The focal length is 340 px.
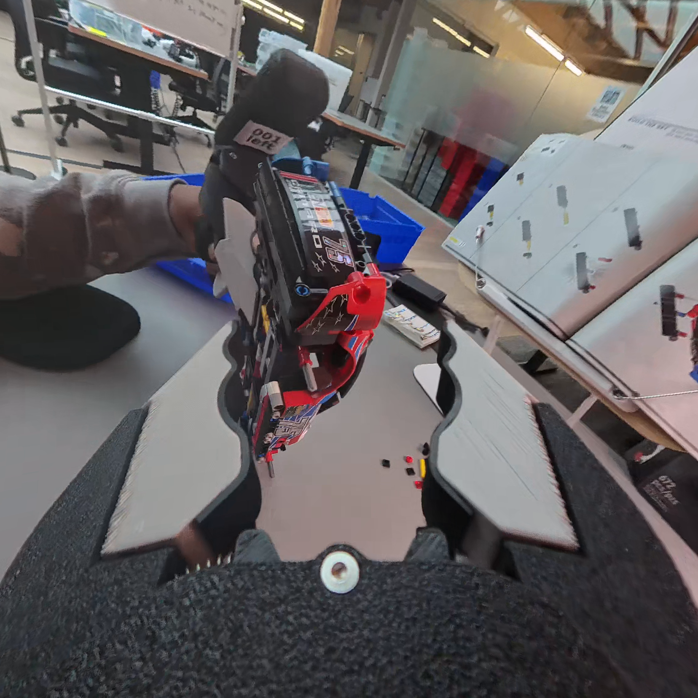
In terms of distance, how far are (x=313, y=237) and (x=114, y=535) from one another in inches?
4.95

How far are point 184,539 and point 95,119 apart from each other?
3.790 metres

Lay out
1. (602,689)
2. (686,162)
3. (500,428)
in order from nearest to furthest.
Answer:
(602,689), (500,428), (686,162)

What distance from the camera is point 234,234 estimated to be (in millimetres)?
239

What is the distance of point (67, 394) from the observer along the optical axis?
31.2 centimetres

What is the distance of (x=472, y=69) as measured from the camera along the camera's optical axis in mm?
4429

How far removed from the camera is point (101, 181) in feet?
1.018

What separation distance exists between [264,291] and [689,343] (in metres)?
0.352

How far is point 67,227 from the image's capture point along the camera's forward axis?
0.307 meters

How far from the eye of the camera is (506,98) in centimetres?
409.5

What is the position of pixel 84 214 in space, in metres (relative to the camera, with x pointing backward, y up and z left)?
(-0.306, 0.122, 0.242)

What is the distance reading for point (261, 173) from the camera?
0.176 m

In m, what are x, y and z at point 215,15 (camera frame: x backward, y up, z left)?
(-1.885, 1.831, 0.747)

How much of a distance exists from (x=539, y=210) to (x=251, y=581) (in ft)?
1.595

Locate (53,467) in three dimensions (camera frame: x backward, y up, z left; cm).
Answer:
(-26.1, -9.4, 23.4)

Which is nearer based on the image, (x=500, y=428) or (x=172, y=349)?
(x=500, y=428)

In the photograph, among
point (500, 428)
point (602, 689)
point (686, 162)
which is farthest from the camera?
point (686, 162)

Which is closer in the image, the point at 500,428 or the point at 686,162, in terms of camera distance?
the point at 500,428

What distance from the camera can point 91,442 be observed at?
0.285 m

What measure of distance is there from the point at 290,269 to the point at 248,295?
0.094m

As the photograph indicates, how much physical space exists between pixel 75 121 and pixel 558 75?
180.04 inches

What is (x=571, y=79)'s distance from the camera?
3.537 meters

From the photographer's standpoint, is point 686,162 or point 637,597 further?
point 686,162
